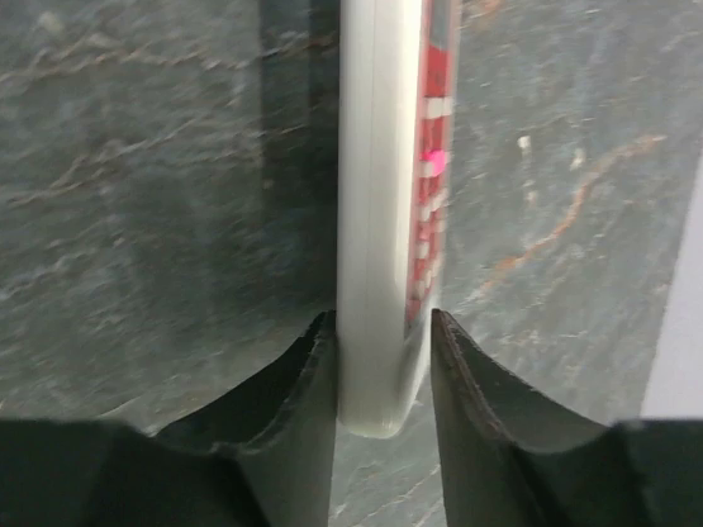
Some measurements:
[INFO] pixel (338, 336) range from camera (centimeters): 12.9
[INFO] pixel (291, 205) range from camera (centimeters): 14.4
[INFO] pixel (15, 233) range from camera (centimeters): 10.5
